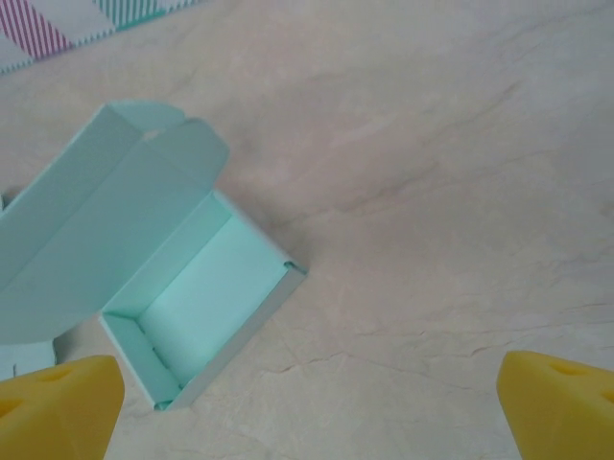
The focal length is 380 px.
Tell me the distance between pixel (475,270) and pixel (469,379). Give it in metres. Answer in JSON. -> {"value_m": 0.075}
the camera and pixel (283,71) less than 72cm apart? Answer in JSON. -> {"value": true}
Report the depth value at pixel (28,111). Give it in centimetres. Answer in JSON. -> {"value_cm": 55.3}
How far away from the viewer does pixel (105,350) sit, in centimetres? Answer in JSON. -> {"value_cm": 35.9}
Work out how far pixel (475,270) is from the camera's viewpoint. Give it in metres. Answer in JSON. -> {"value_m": 0.274}
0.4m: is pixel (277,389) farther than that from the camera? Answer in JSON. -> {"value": false}
